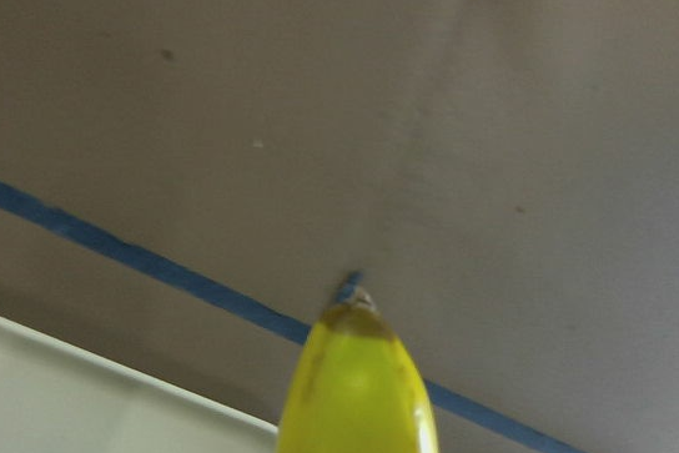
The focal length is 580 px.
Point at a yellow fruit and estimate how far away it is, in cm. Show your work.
Location: (357, 432)
Opposite edges: (287, 398), (427, 398)
Size in pixels = 427 - 287 = 140 px
True size ≈ 3.3 cm
Depth = focal length · true size / size in pixels = 580 · 3.3 / 140 = 13.7 cm
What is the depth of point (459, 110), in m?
0.308
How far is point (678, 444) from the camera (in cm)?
34.9
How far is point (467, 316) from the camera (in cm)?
30.5
